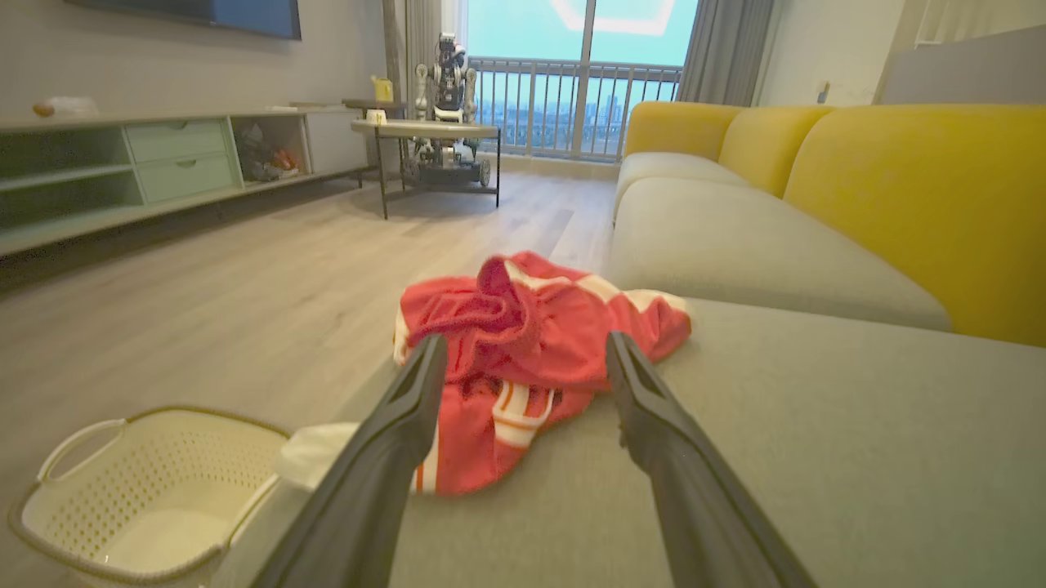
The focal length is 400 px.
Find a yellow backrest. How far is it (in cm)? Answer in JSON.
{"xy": [920, 176], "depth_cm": 82.5}
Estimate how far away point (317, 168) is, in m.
2.347
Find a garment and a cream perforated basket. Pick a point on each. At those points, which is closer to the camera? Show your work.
Garment: at (525, 317), depth ≈ 30.3 cm
Cream perforated basket: at (140, 515), depth ≈ 58.7 cm
Compare the depths: 30.3 < 58.7
Closer: garment
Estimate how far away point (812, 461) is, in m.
0.272
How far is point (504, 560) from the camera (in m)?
0.218
